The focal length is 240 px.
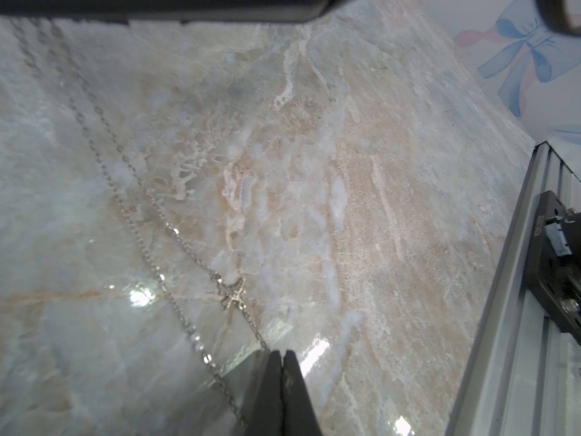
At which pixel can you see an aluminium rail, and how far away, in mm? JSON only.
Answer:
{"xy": [498, 302], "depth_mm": 190}

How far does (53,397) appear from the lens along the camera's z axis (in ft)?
0.22

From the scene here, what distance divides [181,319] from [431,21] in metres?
0.57

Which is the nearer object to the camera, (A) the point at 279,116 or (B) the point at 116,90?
(B) the point at 116,90

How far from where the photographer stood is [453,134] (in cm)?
27.9

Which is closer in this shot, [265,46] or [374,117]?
[265,46]

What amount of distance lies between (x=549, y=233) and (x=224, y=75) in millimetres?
339

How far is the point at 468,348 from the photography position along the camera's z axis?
15.5 centimetres

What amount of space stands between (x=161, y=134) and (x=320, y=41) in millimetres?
179

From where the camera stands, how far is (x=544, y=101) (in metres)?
0.44

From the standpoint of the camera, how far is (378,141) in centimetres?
20.2

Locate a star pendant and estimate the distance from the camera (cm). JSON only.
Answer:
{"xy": [235, 293], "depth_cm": 10.3}

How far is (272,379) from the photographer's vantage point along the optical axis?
7.6cm

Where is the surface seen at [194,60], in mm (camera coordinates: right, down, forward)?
(-57, -88, 145)

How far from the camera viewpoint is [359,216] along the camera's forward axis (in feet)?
0.51

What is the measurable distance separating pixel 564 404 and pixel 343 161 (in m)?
0.22

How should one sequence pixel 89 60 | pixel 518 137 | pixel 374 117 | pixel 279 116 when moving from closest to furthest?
pixel 89 60 < pixel 279 116 < pixel 374 117 < pixel 518 137

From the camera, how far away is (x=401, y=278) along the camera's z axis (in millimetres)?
152

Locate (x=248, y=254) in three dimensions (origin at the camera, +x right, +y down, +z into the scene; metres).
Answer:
(-0.020, 0.016, 0.112)
